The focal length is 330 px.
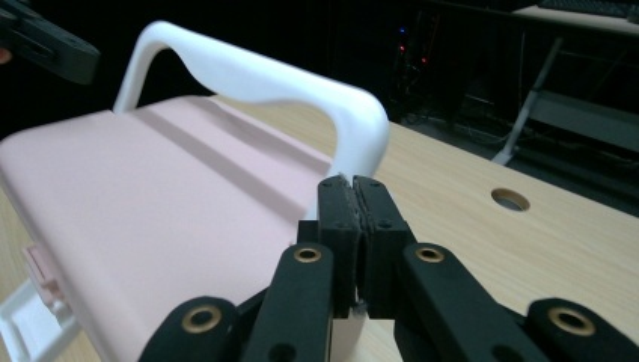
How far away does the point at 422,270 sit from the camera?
63mm

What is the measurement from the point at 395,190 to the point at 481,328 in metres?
0.40

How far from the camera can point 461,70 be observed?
2.00 metres

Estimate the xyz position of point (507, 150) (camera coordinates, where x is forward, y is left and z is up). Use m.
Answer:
(1.734, -1.001, 0.162)

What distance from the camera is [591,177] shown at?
1.72 meters

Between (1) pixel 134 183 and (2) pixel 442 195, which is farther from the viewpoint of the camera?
(2) pixel 442 195

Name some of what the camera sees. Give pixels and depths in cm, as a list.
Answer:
- lid (149, 196): 17.7 cm

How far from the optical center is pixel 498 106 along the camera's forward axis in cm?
213.9

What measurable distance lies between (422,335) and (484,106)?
2449 millimetres

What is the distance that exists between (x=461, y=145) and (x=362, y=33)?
2.774ft

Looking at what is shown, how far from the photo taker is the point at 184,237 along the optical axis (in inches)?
5.98

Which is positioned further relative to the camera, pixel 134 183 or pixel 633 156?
pixel 633 156

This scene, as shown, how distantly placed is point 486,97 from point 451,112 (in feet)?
0.88

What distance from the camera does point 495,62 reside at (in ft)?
6.67

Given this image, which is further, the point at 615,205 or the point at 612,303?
the point at 615,205

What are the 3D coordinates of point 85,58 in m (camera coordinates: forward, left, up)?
(0.209, 0.151, 0.079)

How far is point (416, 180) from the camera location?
1.528 feet

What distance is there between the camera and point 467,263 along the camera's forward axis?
0.35 m
